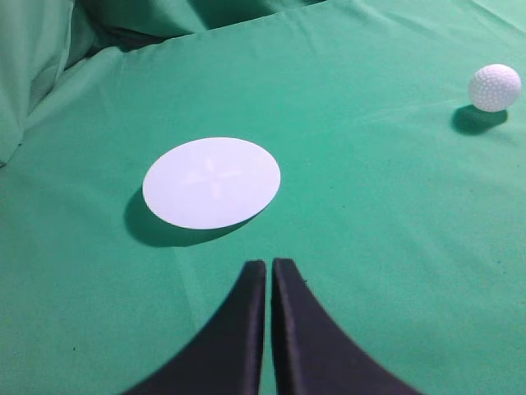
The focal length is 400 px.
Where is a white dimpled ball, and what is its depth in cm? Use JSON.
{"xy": [496, 84], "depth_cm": 33.9}
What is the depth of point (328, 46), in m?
0.527
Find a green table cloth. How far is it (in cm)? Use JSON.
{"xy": [397, 211], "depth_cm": 29.2}
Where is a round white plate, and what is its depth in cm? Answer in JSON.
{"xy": [210, 183], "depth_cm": 34.3}
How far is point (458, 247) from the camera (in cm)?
25.9
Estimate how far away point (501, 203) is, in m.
0.279
